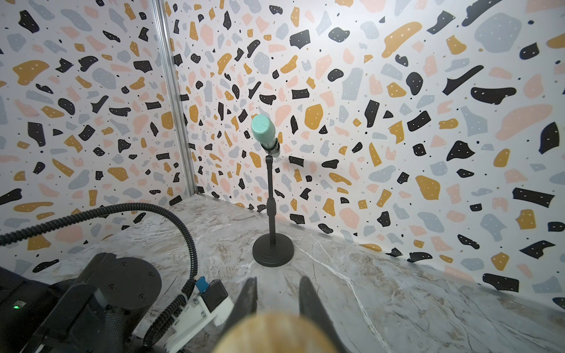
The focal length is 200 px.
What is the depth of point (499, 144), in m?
0.384
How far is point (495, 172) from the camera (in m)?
0.398
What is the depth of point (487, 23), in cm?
35.0
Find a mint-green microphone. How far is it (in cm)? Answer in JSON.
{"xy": [263, 130], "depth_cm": 36.1}
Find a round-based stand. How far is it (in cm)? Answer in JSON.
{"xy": [271, 256], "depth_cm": 51.2}
